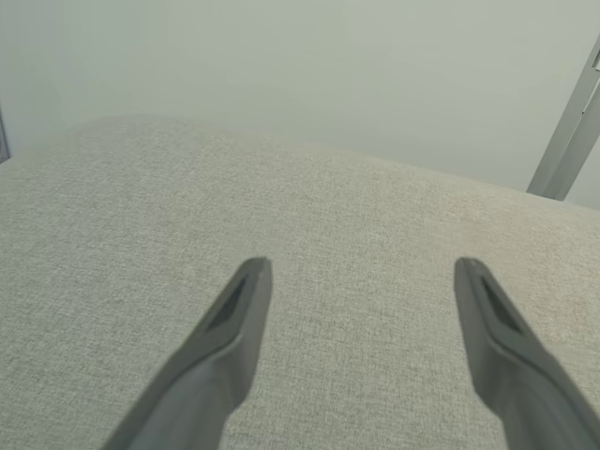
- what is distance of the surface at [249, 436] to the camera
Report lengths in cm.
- 20 cm
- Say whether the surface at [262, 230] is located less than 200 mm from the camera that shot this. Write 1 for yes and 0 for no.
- 0
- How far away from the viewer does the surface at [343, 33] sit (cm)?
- 70 cm
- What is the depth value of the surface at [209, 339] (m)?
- 0.08 m
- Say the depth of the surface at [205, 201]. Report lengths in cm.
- 35 cm
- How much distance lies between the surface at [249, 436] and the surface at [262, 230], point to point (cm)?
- 15 cm
